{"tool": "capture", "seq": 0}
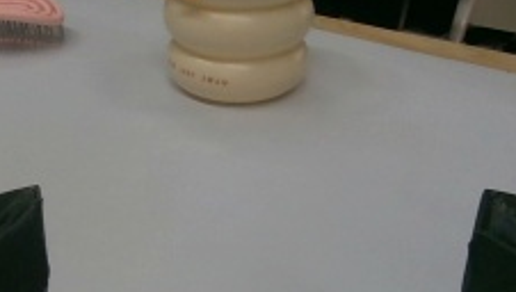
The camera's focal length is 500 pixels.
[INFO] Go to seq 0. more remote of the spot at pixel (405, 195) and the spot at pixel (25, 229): spot at pixel (405, 195)
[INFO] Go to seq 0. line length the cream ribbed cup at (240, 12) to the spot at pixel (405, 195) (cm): 14
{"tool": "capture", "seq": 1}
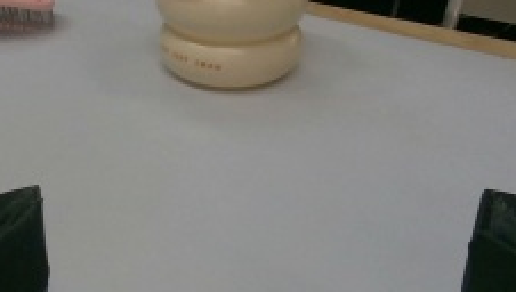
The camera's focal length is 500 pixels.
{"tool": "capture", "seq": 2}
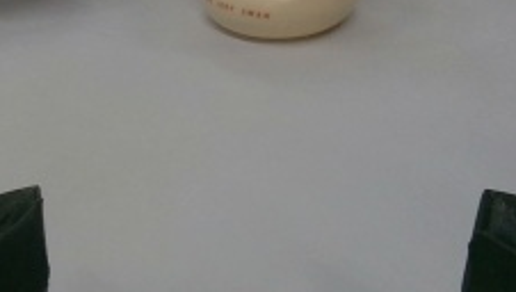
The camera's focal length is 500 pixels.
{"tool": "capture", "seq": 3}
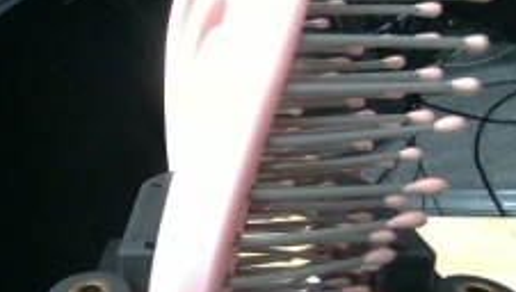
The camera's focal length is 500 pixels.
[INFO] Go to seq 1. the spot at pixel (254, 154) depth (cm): 28
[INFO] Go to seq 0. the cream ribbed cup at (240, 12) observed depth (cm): 31
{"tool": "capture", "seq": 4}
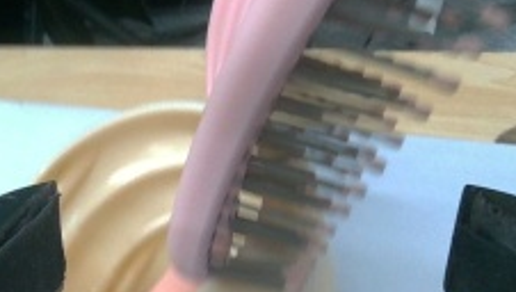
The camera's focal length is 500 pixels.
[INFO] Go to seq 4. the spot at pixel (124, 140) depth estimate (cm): 18
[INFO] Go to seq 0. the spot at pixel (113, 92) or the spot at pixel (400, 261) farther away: spot at pixel (113, 92)
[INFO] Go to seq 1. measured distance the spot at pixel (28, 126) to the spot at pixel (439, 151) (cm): 24
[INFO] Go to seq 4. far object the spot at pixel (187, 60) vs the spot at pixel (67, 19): spot at pixel (67, 19)
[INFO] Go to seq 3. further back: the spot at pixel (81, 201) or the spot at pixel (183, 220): spot at pixel (81, 201)
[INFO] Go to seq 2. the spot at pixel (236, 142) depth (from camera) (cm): 24
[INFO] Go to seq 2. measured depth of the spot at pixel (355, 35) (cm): 33
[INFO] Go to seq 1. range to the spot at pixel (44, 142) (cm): 28
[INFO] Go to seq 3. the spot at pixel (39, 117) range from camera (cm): 125
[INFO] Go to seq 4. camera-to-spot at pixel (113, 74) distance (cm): 40
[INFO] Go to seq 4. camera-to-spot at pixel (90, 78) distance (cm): 41
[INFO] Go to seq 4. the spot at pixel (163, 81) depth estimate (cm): 38
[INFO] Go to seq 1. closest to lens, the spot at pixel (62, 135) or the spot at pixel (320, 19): spot at pixel (62, 135)
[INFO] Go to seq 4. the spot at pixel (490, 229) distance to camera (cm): 9
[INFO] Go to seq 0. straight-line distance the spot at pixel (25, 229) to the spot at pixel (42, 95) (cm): 30
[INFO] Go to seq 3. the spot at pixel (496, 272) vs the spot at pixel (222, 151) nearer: spot at pixel (222, 151)
